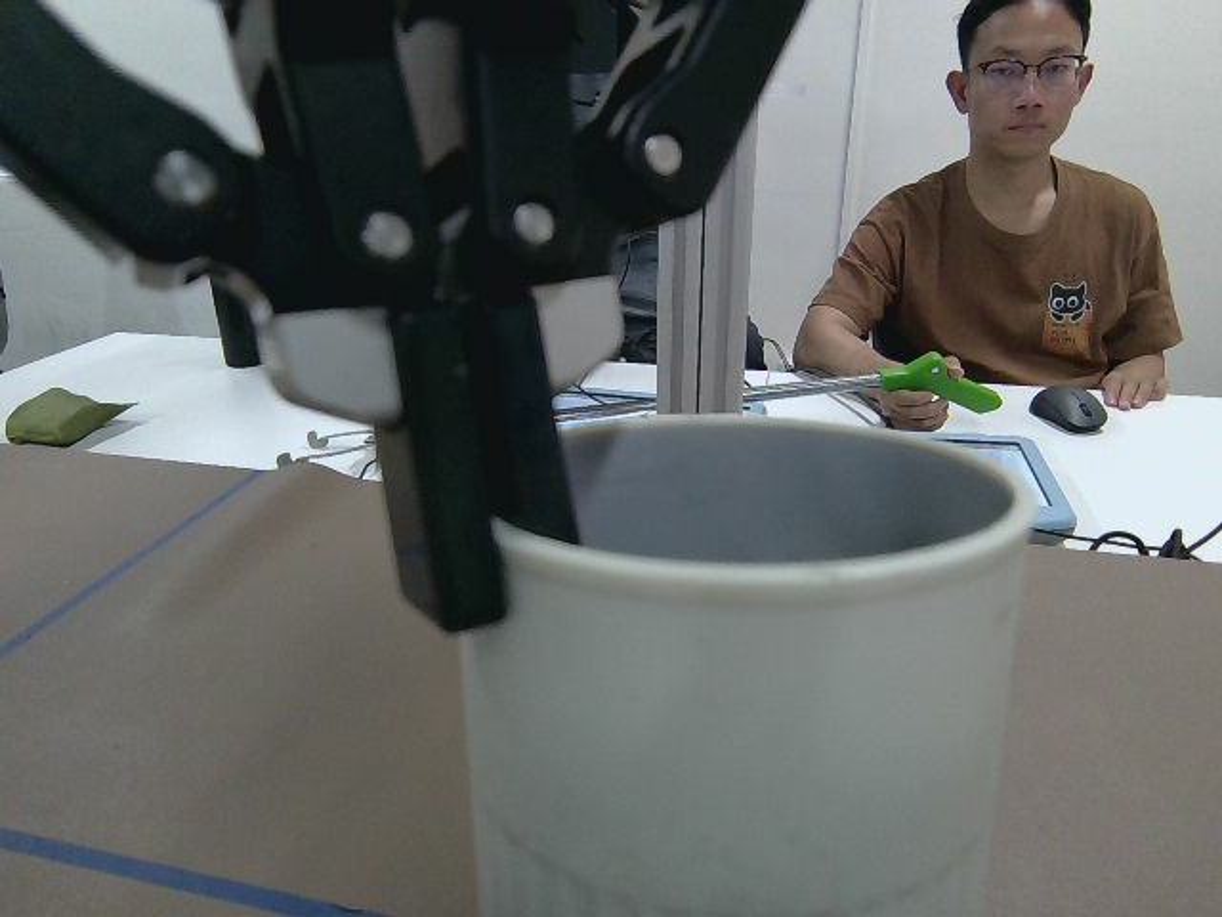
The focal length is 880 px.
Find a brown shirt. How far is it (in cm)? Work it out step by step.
Pixel: (1058, 304)
Edge pixels: (833, 273), (1165, 273)
Size in the image = 1165 - 833 = 332 px
Actual size ≈ 52.1 cm
Depth = focal length × actual size / size in the image = 880 × 52.1 / 332 = 138.1 cm
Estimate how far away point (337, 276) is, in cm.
11.6
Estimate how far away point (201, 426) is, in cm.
117.5
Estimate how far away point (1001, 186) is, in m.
1.36
